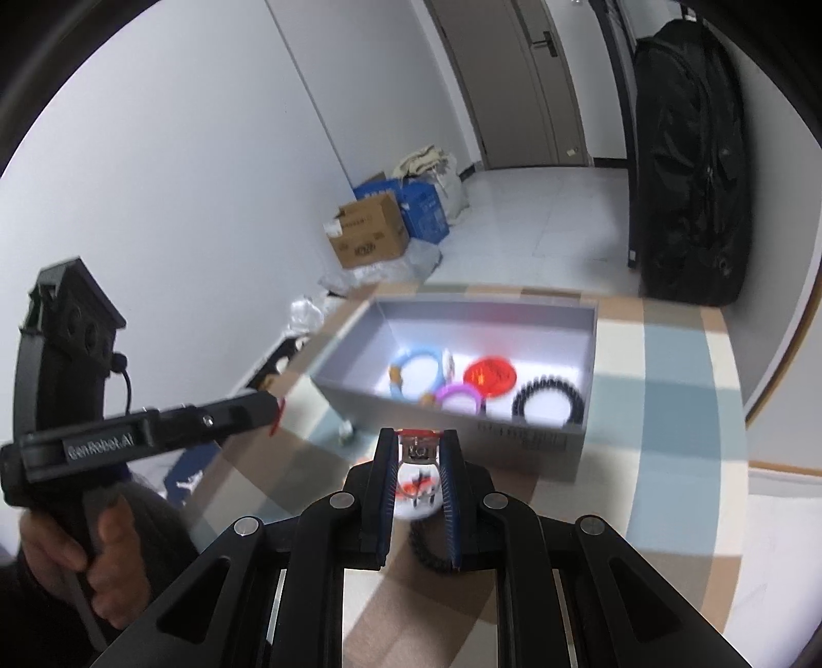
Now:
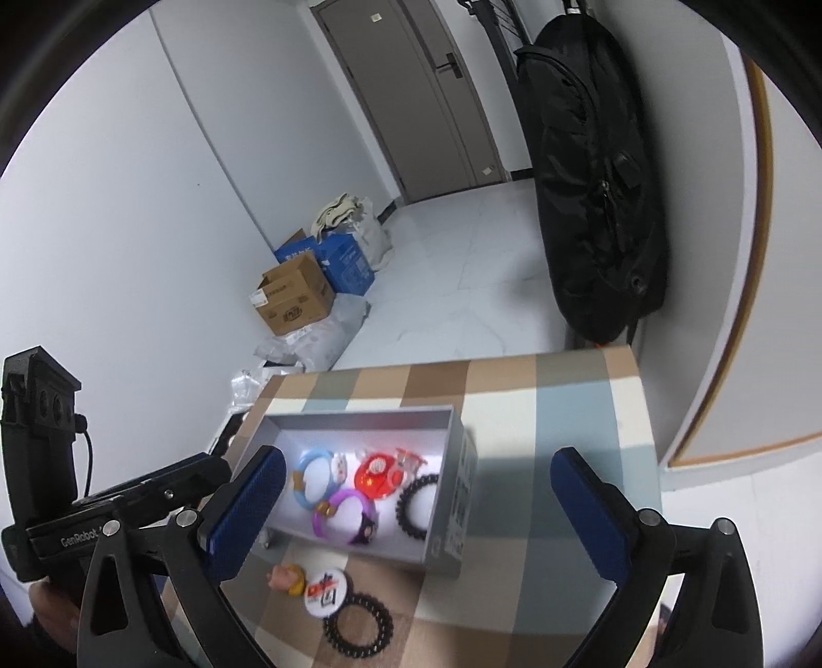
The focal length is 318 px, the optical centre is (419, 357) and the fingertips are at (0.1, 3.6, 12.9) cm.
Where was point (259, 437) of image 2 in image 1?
[362, 323]
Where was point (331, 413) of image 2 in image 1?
[452, 302]
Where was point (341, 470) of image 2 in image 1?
[451, 366]
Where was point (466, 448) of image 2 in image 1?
[593, 356]
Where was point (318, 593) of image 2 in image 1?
[410, 492]
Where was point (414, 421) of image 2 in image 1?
[549, 318]
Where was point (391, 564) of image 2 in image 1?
[520, 441]
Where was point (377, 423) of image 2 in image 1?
[504, 317]
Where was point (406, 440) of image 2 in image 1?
[530, 342]
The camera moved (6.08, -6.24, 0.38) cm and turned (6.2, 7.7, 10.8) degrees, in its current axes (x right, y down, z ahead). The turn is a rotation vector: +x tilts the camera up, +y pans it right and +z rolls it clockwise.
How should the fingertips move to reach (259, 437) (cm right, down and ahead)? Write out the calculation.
In image 1: (362, 323)
Lens distortion: too large to triangulate
Estimated depth ≈ 25.1 cm
Right of the camera ≈ -14.3 cm
Down from the camera ≈ 7.1 cm
Offset = (right, down, depth) - fingertips = (-14.3, 7.1, 25.1) - (0.1, 3.6, 12.9) = (-14.4, 3.5, 12.2) cm
Between the fingers? no
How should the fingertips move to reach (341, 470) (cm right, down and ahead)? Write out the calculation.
In image 1: (451, 366)
Lens distortion: too large to triangulate
Estimated depth ≈ 25.2 cm
Right of the camera ≈ -6.6 cm
Down from the camera ≈ 9.6 cm
Offset = (right, down, depth) - fingertips = (-6.6, 9.6, 25.2) - (0.1, 3.6, 12.9) = (-6.7, 6.0, 12.3) cm
Between the fingers? no
